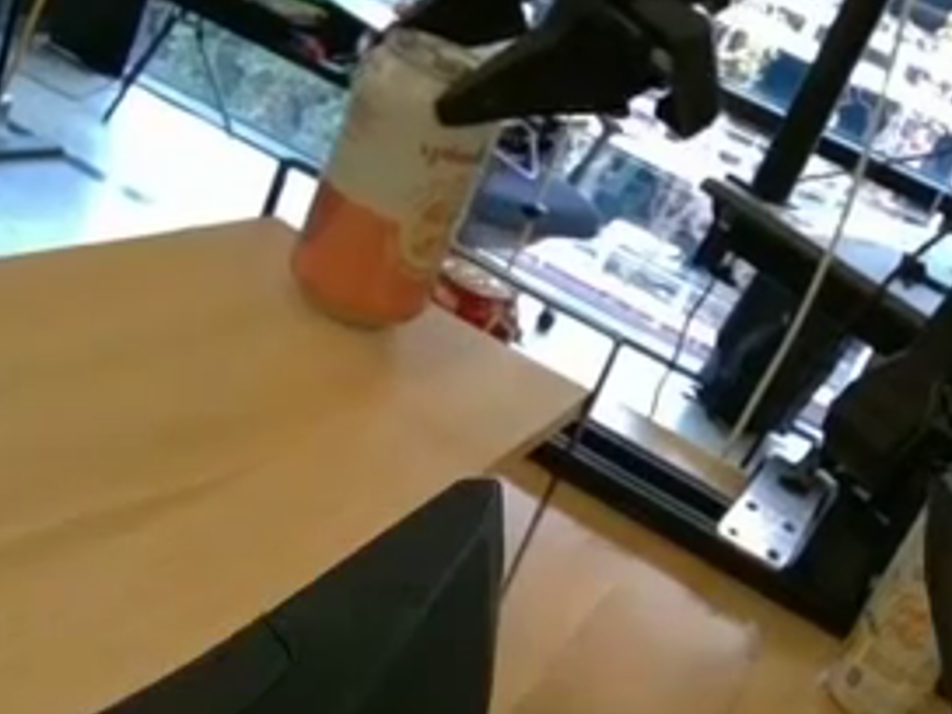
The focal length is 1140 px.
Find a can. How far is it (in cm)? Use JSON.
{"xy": [404, 169], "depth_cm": 46.9}
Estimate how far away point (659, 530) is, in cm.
77.5
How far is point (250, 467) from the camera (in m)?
0.373
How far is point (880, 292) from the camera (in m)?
1.094
